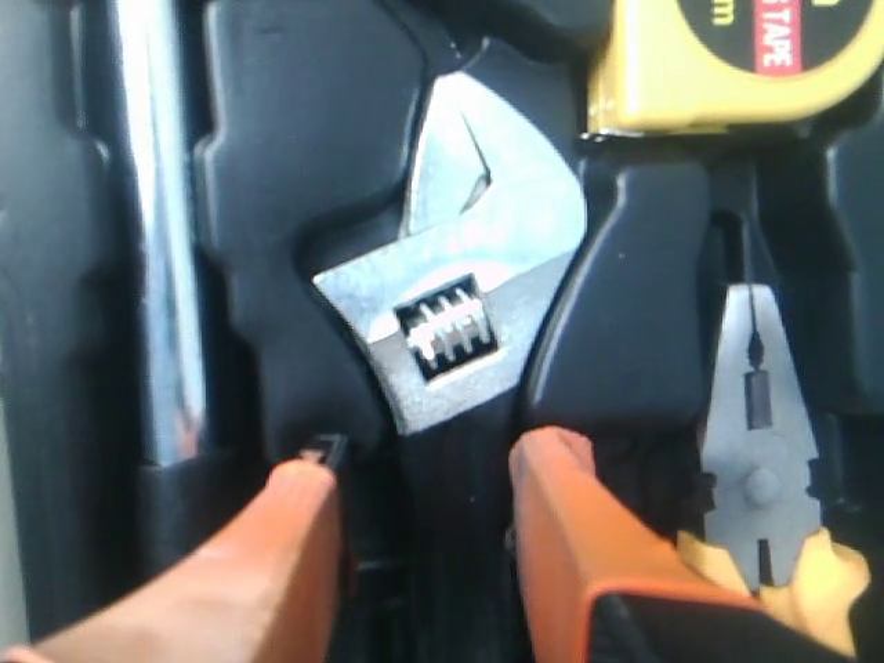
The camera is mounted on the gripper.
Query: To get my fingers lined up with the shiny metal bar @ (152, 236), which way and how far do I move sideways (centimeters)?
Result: Left 4.4 centimetres
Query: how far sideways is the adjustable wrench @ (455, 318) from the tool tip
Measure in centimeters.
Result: Right 0.3 centimetres
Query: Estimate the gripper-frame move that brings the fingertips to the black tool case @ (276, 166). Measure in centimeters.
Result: Left 2.5 centimetres, then up 5.4 centimetres, then forward 0.7 centimetres
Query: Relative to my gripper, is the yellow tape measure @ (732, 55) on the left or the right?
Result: Right
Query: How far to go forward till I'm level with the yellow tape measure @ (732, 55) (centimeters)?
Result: 1.8 centimetres
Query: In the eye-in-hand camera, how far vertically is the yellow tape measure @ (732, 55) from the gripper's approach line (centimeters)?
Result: Up 7.0 centimetres
